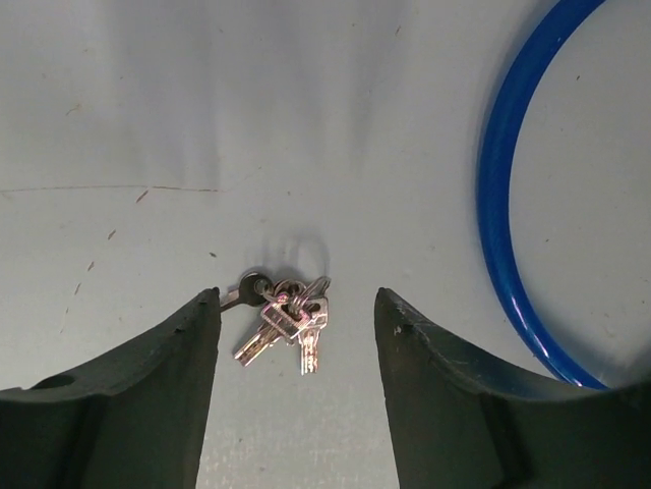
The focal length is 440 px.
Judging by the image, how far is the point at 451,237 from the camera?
0.656 feet

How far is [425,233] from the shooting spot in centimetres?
19.6

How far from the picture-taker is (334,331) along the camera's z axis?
201 mm

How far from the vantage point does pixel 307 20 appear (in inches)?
6.23

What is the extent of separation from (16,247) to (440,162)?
17.1 cm

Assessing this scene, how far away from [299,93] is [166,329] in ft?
0.338

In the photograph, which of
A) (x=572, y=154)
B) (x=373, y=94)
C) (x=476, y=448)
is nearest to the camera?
(x=476, y=448)

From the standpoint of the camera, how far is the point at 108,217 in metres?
0.162

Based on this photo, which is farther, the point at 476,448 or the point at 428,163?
the point at 428,163

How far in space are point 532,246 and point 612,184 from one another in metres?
0.047

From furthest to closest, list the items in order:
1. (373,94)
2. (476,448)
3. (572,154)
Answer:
(572,154) > (373,94) > (476,448)

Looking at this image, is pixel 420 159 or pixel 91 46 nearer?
pixel 91 46

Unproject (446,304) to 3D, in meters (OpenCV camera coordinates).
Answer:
(0.056, 0.028, 0.210)

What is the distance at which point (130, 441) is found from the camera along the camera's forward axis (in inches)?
2.76

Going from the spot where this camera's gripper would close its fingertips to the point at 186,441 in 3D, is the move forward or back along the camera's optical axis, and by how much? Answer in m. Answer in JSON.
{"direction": "back", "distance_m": 0.045}

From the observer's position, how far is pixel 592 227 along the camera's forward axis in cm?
21.6

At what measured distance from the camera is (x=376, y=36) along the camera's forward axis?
16.6 centimetres

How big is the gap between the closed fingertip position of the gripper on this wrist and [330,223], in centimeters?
4.7

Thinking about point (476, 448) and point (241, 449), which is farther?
point (241, 449)

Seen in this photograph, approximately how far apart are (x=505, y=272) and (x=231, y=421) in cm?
14.3

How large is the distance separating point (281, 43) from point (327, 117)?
0.104ft

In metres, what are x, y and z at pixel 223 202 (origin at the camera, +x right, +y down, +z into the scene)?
(-0.041, -0.017, 0.171)

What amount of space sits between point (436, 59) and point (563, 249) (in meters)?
0.111

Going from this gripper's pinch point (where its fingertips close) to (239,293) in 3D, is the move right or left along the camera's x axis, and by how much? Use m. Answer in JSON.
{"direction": "left", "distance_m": 0.026}

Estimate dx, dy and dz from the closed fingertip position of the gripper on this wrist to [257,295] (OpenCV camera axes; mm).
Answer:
(-19, 3, 35)

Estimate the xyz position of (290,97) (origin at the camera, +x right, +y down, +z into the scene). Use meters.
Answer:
(-0.014, -0.056, 0.165)

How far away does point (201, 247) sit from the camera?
174 millimetres
